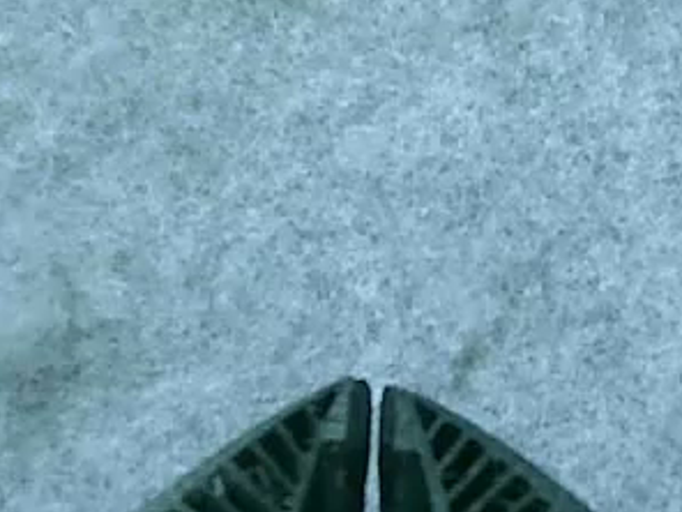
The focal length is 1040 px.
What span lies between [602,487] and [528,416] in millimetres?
15

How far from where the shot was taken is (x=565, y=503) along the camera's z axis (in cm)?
10.2

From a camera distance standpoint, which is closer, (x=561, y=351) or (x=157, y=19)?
(x=561, y=351)

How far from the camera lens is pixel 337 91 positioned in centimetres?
17.4

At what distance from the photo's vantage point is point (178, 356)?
0.162 metres

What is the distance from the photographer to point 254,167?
17.1 cm

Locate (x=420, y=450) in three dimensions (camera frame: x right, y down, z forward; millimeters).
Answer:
(9, 21, 113)

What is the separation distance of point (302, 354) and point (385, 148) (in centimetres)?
3.7

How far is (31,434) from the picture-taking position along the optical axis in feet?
0.521

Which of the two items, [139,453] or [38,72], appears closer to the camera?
[139,453]

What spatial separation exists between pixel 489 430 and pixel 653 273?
0.120 feet

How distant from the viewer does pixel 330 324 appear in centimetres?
16.2

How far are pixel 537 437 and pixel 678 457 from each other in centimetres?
2.1

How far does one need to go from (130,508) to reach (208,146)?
57mm

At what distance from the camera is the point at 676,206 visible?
16.5 centimetres

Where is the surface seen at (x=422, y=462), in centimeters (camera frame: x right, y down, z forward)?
(0.9, 2.2, 11.2)

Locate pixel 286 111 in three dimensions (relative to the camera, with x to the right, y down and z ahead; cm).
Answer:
(-0.9, -2.4, 17.4)

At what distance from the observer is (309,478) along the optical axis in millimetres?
108

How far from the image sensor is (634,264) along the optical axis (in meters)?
0.163
